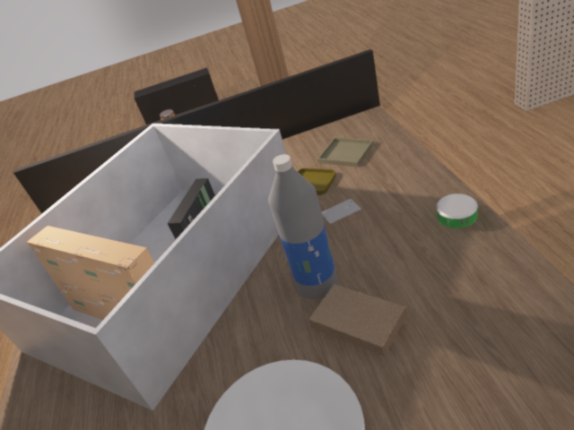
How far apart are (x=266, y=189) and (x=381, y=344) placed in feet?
1.45

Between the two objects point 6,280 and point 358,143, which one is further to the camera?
point 358,143

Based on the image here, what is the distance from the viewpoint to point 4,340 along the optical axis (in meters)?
2.16

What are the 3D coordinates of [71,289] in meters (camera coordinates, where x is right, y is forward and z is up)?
(-0.469, 1.068, -0.163)

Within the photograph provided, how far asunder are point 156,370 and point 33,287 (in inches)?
15.65

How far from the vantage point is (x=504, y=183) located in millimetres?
2190

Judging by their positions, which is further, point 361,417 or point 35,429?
point 35,429

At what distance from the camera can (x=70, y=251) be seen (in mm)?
957

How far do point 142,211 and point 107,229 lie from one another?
0.12 meters

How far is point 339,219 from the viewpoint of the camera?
1.17 metres

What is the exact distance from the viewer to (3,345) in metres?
2.14

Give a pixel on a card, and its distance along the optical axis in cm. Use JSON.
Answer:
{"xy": [340, 210], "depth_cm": 119.6}

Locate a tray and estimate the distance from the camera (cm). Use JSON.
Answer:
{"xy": [345, 151], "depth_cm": 139.5}

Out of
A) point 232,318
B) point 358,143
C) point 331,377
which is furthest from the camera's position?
point 358,143

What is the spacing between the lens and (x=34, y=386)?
0.99m

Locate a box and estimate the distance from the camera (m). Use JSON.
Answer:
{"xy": [91, 268], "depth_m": 0.950}

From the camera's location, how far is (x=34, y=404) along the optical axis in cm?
95.5

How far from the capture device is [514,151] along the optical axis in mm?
2349

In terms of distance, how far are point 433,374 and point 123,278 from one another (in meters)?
0.57

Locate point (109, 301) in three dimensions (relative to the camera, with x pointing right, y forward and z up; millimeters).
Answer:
(-362, 1005, -177)

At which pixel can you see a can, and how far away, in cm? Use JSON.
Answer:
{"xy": [456, 210], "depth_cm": 104.7}
